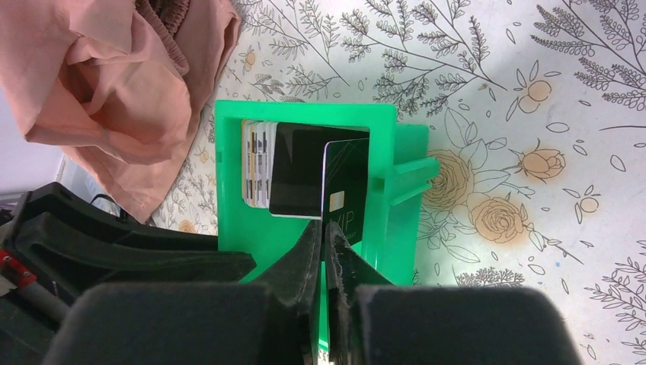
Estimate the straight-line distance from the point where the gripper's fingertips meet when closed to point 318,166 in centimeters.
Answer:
2.9

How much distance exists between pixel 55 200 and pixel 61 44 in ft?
0.53

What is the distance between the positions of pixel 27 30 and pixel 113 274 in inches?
8.20

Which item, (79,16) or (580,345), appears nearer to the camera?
(580,345)

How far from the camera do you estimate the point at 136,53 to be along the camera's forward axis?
0.25 meters

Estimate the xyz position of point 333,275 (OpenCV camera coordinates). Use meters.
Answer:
(0.002, 0.023, 0.084)

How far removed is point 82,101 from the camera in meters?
0.32

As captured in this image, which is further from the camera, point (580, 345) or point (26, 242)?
point (580, 345)

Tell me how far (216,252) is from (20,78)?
197 mm

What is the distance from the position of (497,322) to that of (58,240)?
17.8 centimetres

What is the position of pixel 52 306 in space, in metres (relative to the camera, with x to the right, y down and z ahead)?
(-0.126, 0.055, 0.150)

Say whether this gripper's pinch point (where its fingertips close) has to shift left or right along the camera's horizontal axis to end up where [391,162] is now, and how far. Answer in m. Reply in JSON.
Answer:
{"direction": "right", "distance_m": 0.027}

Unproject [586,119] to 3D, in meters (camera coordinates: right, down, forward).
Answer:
(0.129, -0.033, 0.161)

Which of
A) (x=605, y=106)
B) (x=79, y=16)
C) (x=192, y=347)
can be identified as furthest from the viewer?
(x=79, y=16)

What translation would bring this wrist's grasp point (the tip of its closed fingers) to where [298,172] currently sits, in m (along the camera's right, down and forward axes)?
(-0.013, -0.025, 0.011)

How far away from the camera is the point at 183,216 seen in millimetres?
386

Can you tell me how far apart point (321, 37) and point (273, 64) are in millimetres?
51

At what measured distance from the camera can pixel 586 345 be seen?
0.18m

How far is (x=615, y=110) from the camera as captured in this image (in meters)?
0.15

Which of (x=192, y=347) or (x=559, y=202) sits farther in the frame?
(x=559, y=202)

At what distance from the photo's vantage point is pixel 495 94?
7.16 inches

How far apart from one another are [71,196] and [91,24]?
0.400ft

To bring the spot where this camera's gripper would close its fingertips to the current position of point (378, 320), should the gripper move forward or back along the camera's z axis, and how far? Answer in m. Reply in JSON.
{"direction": "back", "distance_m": 0.118}

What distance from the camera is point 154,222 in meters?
0.43

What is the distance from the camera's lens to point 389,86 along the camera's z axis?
0.710ft

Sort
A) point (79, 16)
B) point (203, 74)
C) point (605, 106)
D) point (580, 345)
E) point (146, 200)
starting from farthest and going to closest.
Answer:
1. point (146, 200)
2. point (203, 74)
3. point (79, 16)
4. point (580, 345)
5. point (605, 106)

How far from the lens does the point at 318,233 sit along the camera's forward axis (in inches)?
4.87
